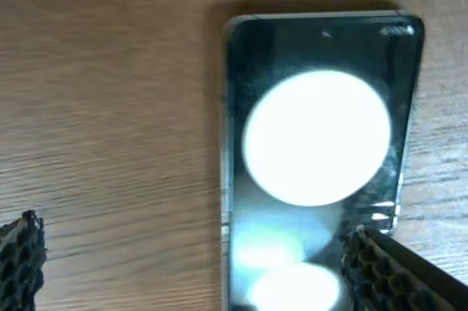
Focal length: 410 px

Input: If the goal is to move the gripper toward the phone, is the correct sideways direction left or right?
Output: Right.
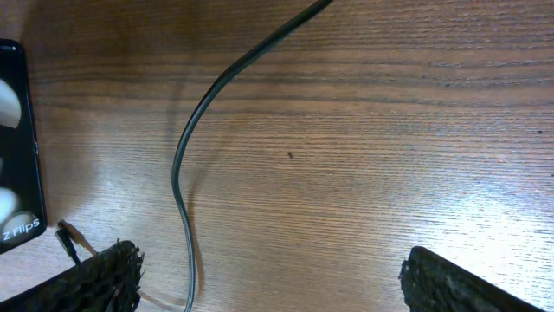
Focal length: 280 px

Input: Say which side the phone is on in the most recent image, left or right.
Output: Left.
